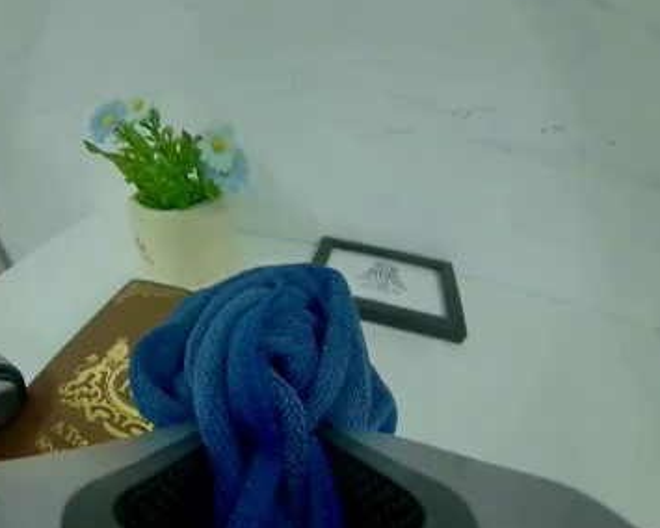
<question>Which is the closer of the two, pixel (538, 290) or pixel (437, 497)?</question>
<answer>Pixel (437, 497).</answer>
<question>Which is the closer of the two, pixel (54, 93) or pixel (525, 361)?</question>
<answer>Pixel (525, 361).</answer>
<question>Which is the closer of the two, pixel (448, 266) or pixel (211, 220)?</question>
<answer>Pixel (211, 220).</answer>
